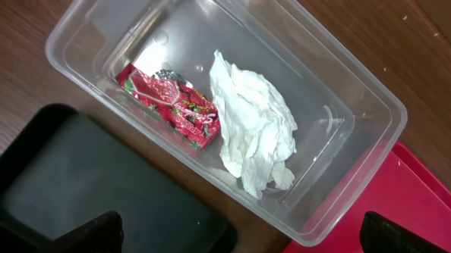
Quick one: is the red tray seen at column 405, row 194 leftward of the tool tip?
no
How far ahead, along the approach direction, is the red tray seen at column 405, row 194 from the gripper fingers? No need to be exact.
Along the tool axis, the red tray seen at column 405, row 194 sits beyond the tool tip by 0.24 m.
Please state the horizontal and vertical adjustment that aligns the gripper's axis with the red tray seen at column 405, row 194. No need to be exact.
To line the gripper up with the red tray seen at column 405, row 194 in its own frame, it should move 0.26 m to the right and 0.18 m down.
